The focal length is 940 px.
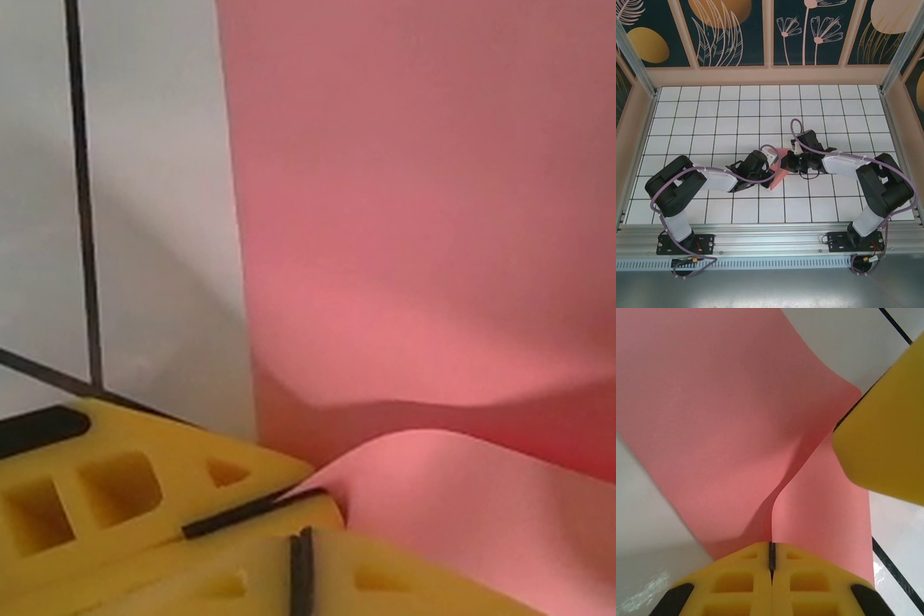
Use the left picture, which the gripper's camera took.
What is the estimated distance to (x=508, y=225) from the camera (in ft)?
0.381

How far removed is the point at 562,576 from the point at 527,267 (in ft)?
0.129

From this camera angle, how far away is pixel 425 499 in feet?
0.434

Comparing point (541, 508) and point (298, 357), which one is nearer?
point (541, 508)

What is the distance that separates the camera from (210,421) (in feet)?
0.537

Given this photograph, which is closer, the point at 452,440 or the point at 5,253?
the point at 452,440

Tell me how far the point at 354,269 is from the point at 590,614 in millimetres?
54

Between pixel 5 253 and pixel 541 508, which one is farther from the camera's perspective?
pixel 5 253

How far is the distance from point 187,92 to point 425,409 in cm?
6.2

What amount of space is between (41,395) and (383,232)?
0.330ft

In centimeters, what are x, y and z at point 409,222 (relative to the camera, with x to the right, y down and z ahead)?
(1.4, -1.1, 12.5)

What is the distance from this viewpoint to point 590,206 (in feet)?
0.355

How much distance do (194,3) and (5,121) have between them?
0.061 m

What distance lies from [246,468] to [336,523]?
0.050 feet

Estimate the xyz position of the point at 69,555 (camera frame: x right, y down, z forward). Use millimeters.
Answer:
(-32, 33, 125)

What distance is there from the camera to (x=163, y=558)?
12.7cm

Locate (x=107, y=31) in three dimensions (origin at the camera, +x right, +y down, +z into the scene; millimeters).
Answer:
(-35, -48, 157)

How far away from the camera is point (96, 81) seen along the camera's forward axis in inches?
6.38

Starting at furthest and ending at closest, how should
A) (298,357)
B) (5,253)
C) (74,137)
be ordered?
(5,253) > (74,137) > (298,357)

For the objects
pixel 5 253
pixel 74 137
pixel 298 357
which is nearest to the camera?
pixel 298 357

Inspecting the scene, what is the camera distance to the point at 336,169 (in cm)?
13.1

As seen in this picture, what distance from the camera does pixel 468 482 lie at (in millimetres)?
127

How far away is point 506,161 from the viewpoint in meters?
0.114
